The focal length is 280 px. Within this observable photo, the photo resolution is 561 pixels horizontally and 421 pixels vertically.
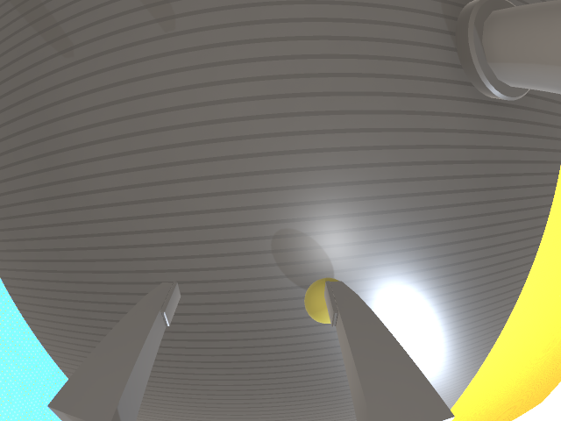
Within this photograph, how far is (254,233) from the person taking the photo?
0.739 feet

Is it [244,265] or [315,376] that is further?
[315,376]

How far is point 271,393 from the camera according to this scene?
325mm

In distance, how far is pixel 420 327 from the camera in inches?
11.31

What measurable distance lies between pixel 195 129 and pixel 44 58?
0.155 meters

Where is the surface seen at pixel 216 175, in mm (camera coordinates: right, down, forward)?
(-47, -25, 205)

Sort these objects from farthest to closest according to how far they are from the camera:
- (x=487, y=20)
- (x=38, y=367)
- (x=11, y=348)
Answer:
(x=38, y=367), (x=11, y=348), (x=487, y=20)

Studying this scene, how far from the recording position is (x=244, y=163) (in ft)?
0.663

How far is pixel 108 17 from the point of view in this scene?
0.149 m

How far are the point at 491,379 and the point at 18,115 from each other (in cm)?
298.7

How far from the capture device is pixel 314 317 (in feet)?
0.728

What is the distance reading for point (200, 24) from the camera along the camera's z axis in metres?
0.160

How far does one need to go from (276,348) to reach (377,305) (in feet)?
0.384

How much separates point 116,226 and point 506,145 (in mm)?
361

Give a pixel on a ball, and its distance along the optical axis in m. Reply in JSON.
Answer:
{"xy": [317, 301], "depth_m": 0.216}

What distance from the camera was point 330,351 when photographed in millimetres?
291

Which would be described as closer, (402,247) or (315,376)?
(402,247)

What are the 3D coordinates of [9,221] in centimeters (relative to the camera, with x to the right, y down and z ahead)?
(-29.4, 1.2, 20.8)
